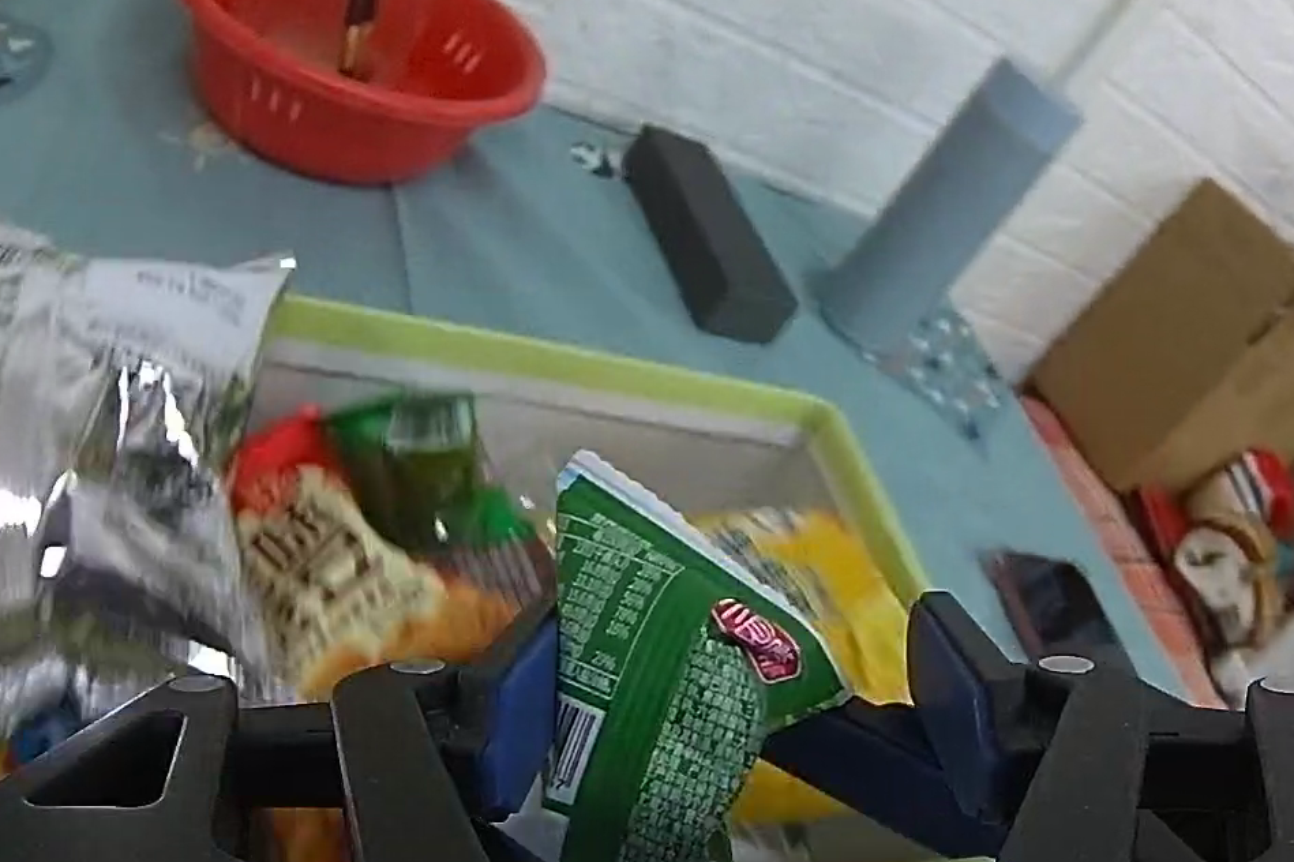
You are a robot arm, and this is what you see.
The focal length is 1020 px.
If the picture were rotated 90 degrees to the left, would the grey cylinder near column 952, row 199 sit above or below the black block near column 713, row 233? -> Above
If the image were flipped horizontally, which would be further left, the grey cylinder near column 952, row 199 or the black block near column 713, row 233? -> The grey cylinder
